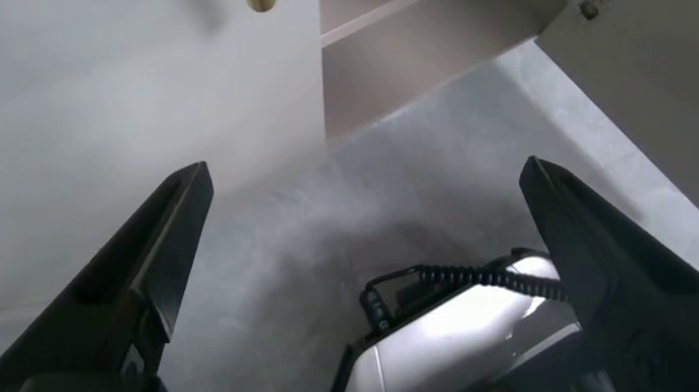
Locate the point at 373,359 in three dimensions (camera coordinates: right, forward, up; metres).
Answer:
(0.026, 0.452, -0.175)

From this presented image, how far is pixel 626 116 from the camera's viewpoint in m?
0.607

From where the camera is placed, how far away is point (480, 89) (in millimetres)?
747

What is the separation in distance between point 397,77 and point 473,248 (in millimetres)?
318

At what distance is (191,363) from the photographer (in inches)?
26.04

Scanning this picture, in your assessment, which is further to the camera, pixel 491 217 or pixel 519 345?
pixel 491 217

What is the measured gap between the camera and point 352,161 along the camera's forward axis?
0.718 meters

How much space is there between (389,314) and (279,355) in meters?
0.271

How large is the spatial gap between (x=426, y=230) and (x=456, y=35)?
0.308 meters

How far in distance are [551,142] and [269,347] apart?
0.590 m

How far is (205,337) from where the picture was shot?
0.667 meters

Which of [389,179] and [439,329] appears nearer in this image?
[439,329]

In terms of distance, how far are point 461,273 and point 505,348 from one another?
117 mm

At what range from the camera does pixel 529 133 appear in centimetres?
73.7

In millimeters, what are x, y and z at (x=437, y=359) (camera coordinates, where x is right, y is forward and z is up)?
(99, 477, -185)

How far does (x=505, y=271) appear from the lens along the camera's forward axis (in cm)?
45.7

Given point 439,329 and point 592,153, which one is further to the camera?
point 592,153

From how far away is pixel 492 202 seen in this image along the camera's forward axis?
71.7 cm

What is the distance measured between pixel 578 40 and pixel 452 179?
0.272 metres

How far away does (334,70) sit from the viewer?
554 millimetres

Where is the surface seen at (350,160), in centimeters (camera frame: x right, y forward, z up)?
(0.2, 71.9, 6.2)
